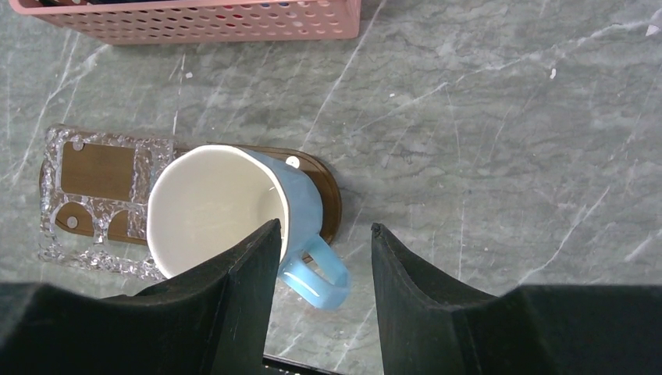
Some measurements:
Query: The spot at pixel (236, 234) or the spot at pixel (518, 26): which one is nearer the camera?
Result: The spot at pixel (236, 234).
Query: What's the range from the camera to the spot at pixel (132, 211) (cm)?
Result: 22.4 centimeters.
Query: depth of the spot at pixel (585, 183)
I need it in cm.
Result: 26.6 centimeters.
